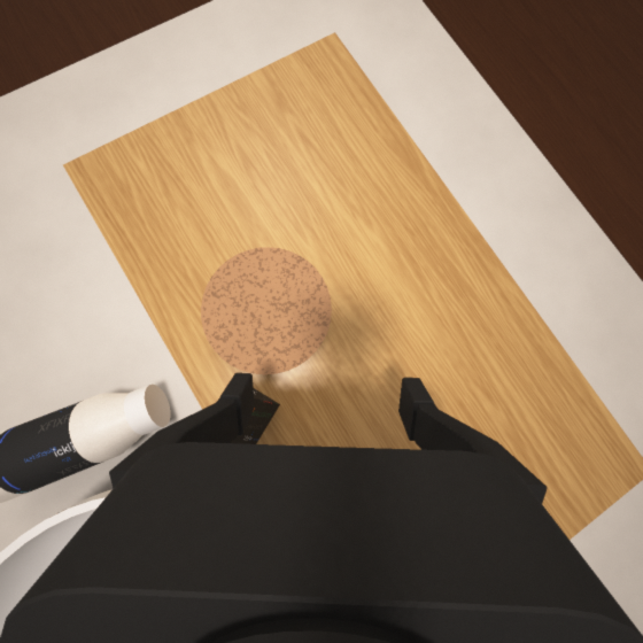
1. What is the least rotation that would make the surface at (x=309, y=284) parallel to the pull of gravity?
90 deg
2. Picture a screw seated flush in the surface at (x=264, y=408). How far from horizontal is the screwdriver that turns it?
25 deg
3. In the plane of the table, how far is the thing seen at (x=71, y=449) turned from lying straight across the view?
22 deg
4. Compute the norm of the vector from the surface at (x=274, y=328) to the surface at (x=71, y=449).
14 cm
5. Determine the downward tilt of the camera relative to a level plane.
81 deg
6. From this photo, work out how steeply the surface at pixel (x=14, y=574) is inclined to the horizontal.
76 deg
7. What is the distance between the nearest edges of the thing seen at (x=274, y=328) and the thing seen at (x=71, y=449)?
4 cm
